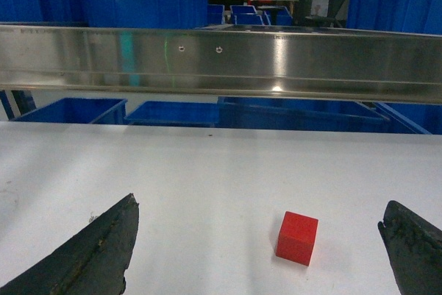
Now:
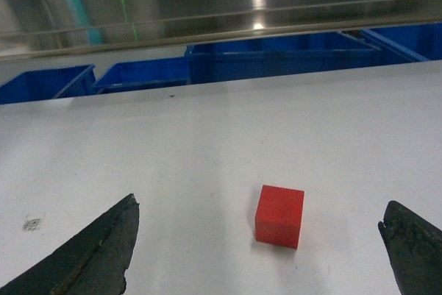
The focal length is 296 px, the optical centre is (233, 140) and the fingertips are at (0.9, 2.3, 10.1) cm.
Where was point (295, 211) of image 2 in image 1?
[310, 233]
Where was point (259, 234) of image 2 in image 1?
[279, 249]
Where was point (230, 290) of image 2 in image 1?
[253, 289]
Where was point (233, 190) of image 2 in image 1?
[259, 215]
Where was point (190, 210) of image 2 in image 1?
[223, 226]
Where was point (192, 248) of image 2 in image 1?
[224, 255]
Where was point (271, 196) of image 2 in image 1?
[291, 219]
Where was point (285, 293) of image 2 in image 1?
out of view
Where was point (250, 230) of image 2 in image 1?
[271, 247]
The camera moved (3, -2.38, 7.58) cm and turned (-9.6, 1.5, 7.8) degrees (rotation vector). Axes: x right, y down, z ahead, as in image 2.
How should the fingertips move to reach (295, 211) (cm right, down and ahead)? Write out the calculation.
In image 1: (310, 233)
Lens distortion: small
With the camera's turn undone = (310, 233) rotated by (9.6, -1.5, -7.8) degrees = (307, 170)
Shift in y = 170 - 211 = -41 px
Pixels from centre = 170 - 140 = 30 px
Depth = (focal length * move down - pixels from centre * move ahead) / shift = (296 * (-2.38) - 30 * 7.58) / (-41) = (-704.48 - 227.4) / (-41) = -931.88 / (-41) = 22.7 cm
Right of the camera = (x - centre x) * depth / focal length = (295 - 233) * 22.7 / 296 = 4.8 cm
Down from the camera = (y - centre y) * depth / focal length = (211 - 140) * 22.7 / 296 = 5.4 cm
Offset = (right, down, depth) - fingertips = (4.8, 5.4, 22.7) - (0.9, 2.3, 10.1) = (3.9, 3.1, 12.6) cm
Between the fingers? no
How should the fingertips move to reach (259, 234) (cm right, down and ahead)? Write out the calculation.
In image 1: (279, 249)
Lens distortion: small
With the camera's turn undone = (279, 249) rotated by (9.6, -1.5, -7.8) degrees = (280, 189)
Shift in y = 189 - 234 = -45 px
Pixels from centre = 189 - 140 = 49 px
Depth = (focal length * move down - pixels from centre * move ahead) / shift = (296 * (-2.38) - 49 * 7.58) / (-45) = (-704.48 - 371.42) / (-45) = -1075.9 / (-45) = 23.9 cm
Right of the camera = (x - centre x) * depth / focal length = (259 - 233) * 23.9 / 296 = 2.1 cm
Down from the camera = (y - centre y) * depth / focal length = (234 - 140) * 23.9 / 296 = 7.6 cm
Offset = (right, down, depth) - fingertips = (2.1, 7.6, 23.9) - (0.9, 2.3, 10.1) = (1.2, 5.3, 13.8) cm
Between the fingers? no
